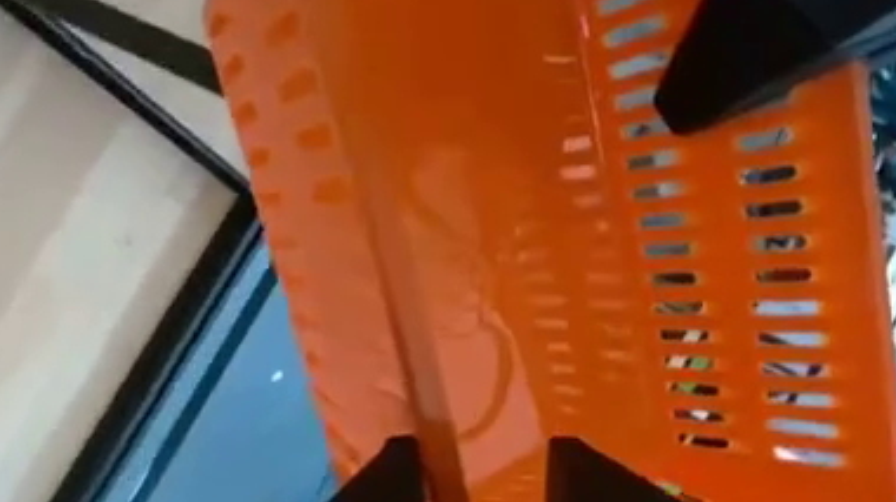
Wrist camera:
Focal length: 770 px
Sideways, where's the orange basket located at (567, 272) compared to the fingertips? 3.6 centimetres right
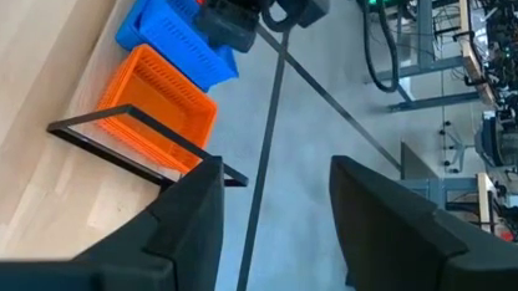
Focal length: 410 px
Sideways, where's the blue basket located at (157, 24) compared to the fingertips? 11.0 centimetres left
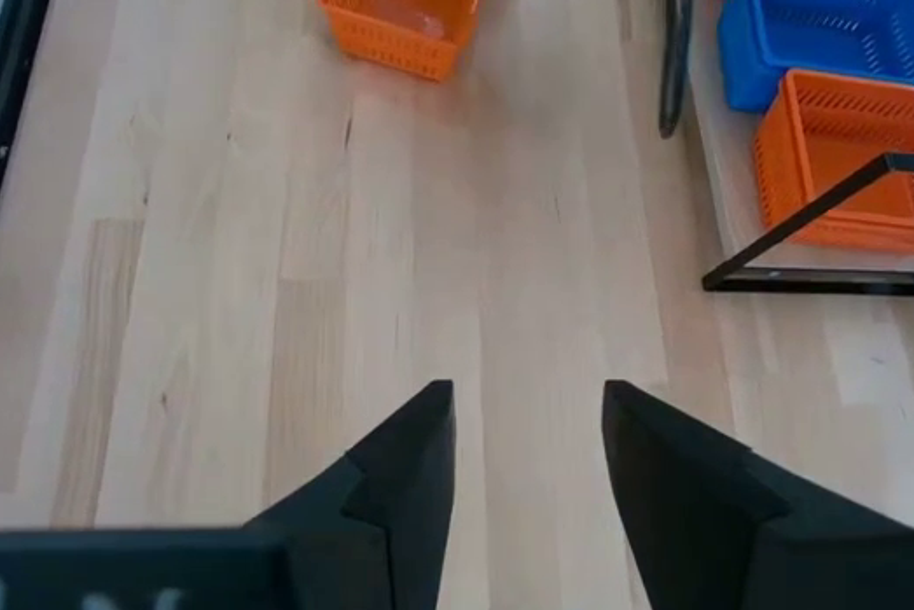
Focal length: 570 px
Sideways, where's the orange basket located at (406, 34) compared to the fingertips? 6.5 centimetres left
